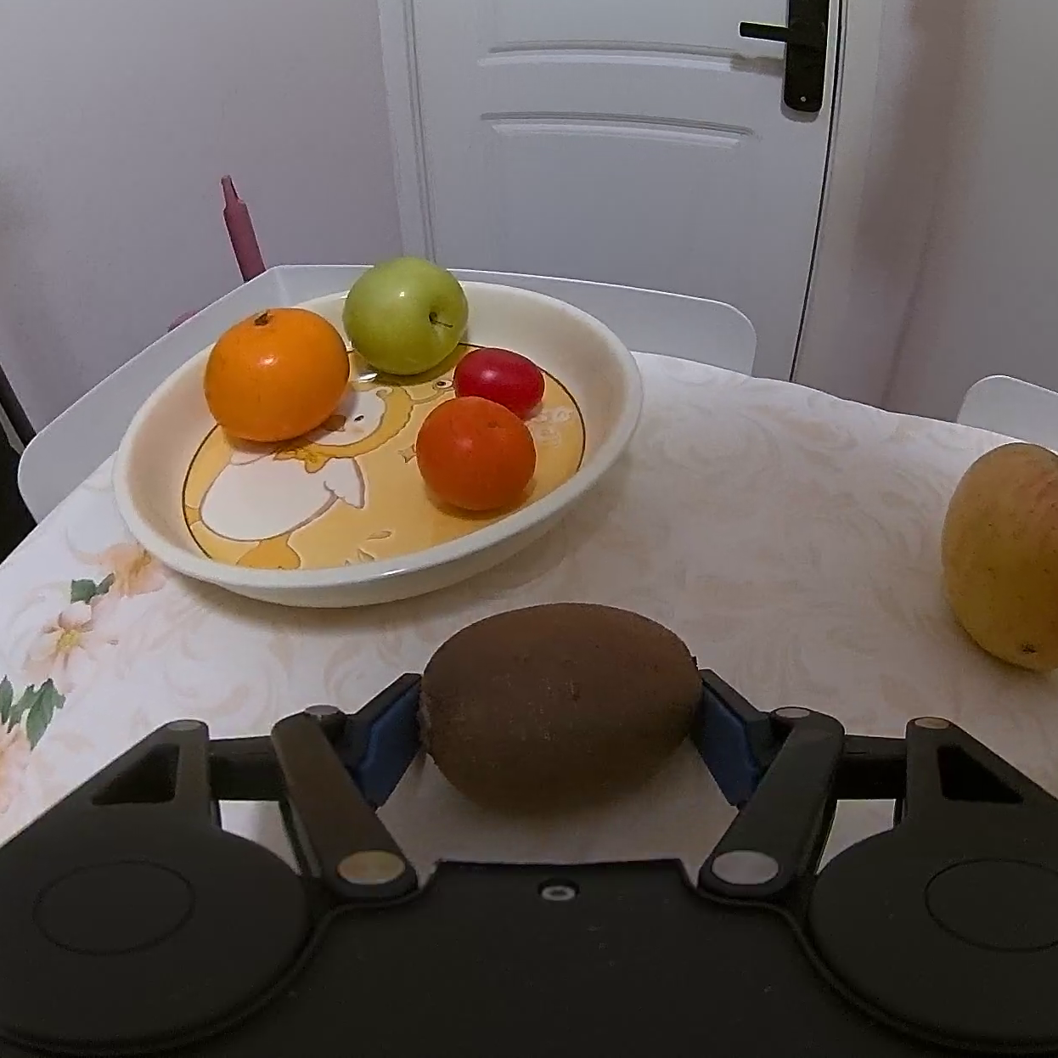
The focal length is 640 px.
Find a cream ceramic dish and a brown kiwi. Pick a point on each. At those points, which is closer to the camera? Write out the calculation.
Cream ceramic dish: pixel (610, 430), depth: about 21.0 cm
Brown kiwi: pixel (558, 710), depth: about 12.4 cm
Comparison: 12.4 < 21.0
Answer: brown kiwi
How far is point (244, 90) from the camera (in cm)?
68.8
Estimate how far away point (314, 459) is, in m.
0.239
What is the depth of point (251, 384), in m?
0.217
